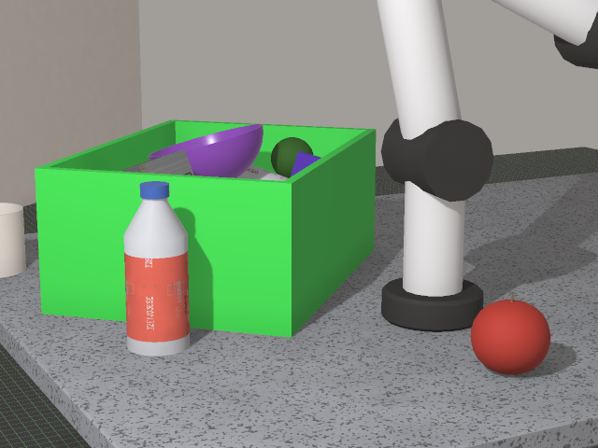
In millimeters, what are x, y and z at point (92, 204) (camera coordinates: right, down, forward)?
(-229, -21, 1339)

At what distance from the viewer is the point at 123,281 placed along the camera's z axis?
1.349 m

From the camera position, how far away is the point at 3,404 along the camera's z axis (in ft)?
10.718

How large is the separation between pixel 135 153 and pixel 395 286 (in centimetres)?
41.9

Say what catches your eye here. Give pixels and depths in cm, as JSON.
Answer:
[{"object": "bowl", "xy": [220, 153], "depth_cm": 146.5}, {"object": "bottle", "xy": [156, 276], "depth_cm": 122.7}]

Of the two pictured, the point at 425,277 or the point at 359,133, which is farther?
the point at 359,133

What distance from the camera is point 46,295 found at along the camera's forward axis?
54.38 inches

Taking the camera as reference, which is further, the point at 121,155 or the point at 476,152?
the point at 121,155

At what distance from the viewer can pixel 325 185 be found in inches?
55.23

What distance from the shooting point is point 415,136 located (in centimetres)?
130.1

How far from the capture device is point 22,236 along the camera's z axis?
5.117ft

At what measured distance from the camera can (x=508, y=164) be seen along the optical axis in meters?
6.840

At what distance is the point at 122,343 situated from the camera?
1287mm

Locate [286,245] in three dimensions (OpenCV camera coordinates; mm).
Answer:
(-13, 23, 1284)

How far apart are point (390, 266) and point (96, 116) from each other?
15.740ft

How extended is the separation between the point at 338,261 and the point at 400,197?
563mm

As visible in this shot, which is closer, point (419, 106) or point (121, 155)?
point (419, 106)

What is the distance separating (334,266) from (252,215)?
215mm
